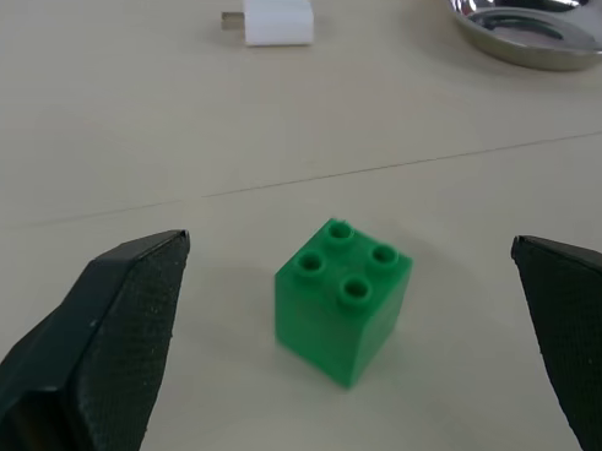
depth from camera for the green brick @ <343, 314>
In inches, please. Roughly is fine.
Roughly 6 in.
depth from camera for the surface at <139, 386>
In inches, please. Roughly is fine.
Roughly 3 in.
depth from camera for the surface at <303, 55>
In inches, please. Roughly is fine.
Roughly 13 in.
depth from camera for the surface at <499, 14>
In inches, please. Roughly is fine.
Roughly 16 in.
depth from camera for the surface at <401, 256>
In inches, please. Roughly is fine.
Roughly 6 in.
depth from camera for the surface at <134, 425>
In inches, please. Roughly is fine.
Roughly 3 in.
